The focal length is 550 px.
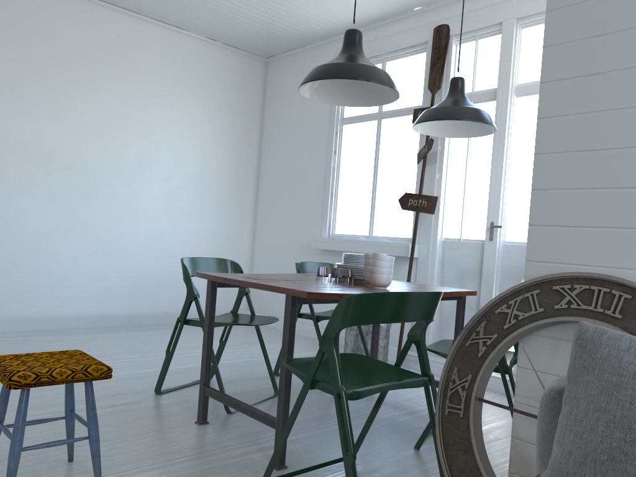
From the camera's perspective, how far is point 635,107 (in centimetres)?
202

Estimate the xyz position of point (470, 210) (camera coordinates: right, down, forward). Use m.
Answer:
(1.46, -0.36, 5.26)

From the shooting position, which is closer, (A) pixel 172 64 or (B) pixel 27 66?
(B) pixel 27 66

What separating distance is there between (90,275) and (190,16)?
3.21 meters

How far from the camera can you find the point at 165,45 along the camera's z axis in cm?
671

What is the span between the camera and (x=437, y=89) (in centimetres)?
543

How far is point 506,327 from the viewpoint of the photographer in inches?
88.5

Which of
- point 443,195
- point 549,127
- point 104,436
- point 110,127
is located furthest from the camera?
point 110,127

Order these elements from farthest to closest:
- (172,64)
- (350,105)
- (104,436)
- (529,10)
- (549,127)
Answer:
(172,64) > (529,10) > (350,105) > (104,436) > (549,127)

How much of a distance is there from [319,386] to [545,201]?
123cm

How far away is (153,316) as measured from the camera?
22.3ft

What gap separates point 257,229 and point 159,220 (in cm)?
143

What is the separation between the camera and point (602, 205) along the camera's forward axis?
2.08m

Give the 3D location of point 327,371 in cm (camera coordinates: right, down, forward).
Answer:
(4, 58, 259)

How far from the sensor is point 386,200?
6056 millimetres

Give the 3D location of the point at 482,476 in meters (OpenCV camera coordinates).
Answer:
(0.65, 0.90, 2.19)

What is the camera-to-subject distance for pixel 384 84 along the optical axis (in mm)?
3282

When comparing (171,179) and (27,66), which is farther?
(171,179)

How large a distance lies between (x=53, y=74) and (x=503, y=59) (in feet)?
15.1

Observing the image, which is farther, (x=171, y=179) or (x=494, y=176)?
(x=171, y=179)

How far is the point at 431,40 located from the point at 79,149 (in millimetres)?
3968

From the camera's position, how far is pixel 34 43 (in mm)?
5745

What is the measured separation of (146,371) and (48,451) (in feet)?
5.68
